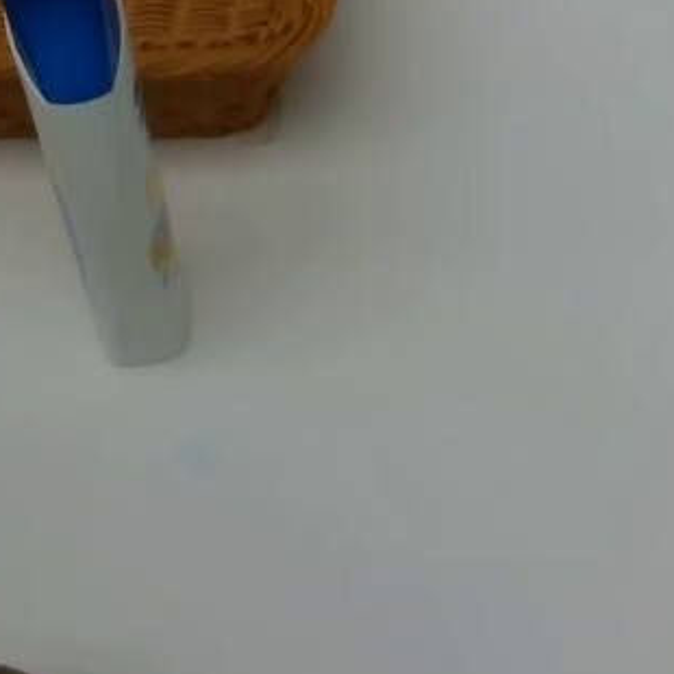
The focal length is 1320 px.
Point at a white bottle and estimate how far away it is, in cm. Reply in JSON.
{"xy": [94, 146], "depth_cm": 38.5}
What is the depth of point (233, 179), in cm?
52.9
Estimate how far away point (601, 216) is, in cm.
50.3
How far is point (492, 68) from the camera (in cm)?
56.4
